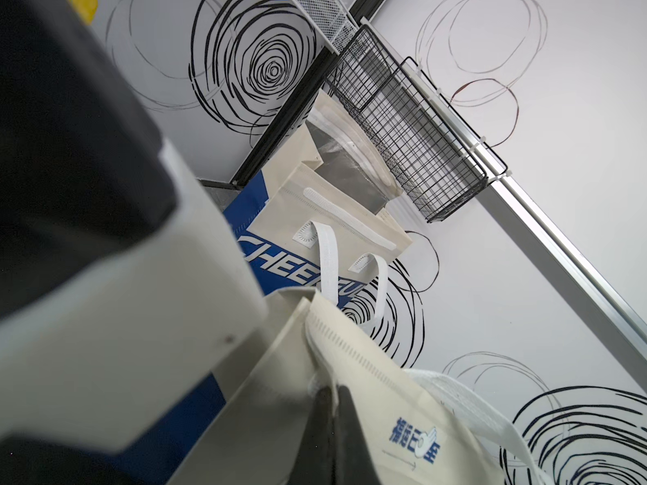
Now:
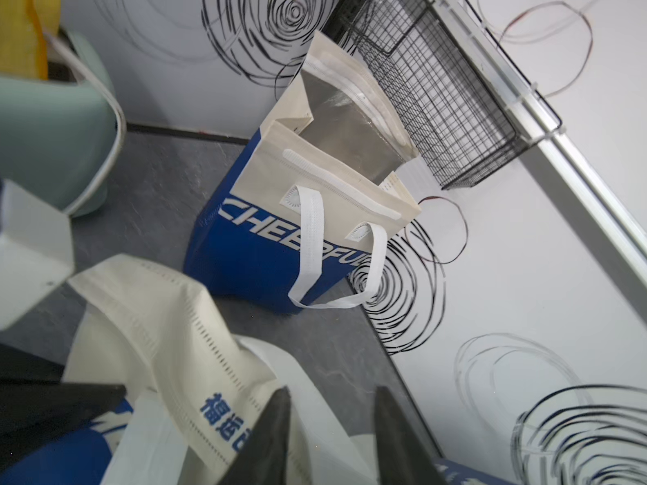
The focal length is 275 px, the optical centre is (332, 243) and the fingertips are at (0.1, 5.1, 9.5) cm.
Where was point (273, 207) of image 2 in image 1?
[285, 243]
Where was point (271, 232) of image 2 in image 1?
[281, 267]
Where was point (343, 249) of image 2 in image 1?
[344, 280]
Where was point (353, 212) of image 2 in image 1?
[357, 244]
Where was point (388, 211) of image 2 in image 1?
[386, 242]
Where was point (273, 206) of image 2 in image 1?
[286, 241]
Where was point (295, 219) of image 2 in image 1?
[305, 253]
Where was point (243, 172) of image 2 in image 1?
[263, 210]
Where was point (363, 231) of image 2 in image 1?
[364, 262]
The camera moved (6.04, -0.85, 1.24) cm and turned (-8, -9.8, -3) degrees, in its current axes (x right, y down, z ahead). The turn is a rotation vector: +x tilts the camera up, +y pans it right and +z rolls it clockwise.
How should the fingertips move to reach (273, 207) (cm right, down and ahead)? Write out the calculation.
In image 1: (285, 243)
Lens distortion: small
With the camera's turn undone = (285, 243) rotated by (8, 9.8, 3) degrees = (333, 203)
Disparity in x = 333 - 273 = 60 px
Pixels from centre = 333 - 332 = 1 px
Depth = (focal length * move right - pixels from centre * move ahead) / disparity = (275 * 6.04 - 1 * 1.24) / 60 = (1661 - 1.24) / 60 = 1659.76 / 60 = 27.7 cm
Right of the camera ~ -5.9 cm
Down from the camera ~ -3.4 cm
Offset = (right, down, depth) - fingertips = (-5.9, -3.4, 27.7) - (0.1, 5.1, 9.5) = (-6.0, -8.5, 18.2) cm
Between the fingers? no
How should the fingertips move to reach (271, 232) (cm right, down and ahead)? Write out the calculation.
In image 1: (281, 267)
Lens distortion: small
With the camera's turn undone = (281, 267) rotated by (8, 9.8, 3) degrees = (329, 227)
Disparity in x = 329 - 271 = 58 px
Pixels from centre = 329 - 332 = -3 px
Depth = (focal length * move right - pixels from centre * move ahead) / disparity = (275 * 6.04 - (-3) * 1.24) / 58 = (1661 - (-3.72)) / 58 = 1664.72 / 58 = 28.7 cm
Right of the camera = (x - centre x) * depth / focal length = (271 - 332) * 28.7 / 275 = -6.4 cm
Down from the camera = (y - centre y) * depth / focal length = (232 - 243) * 28.7 / 275 = -1.1 cm
Offset = (right, down, depth) - fingertips = (-6.4, -1.1, 28.7) - (0.1, 5.1, 9.5) = (-6.5, -6.2, 19.2) cm
Between the fingers? no
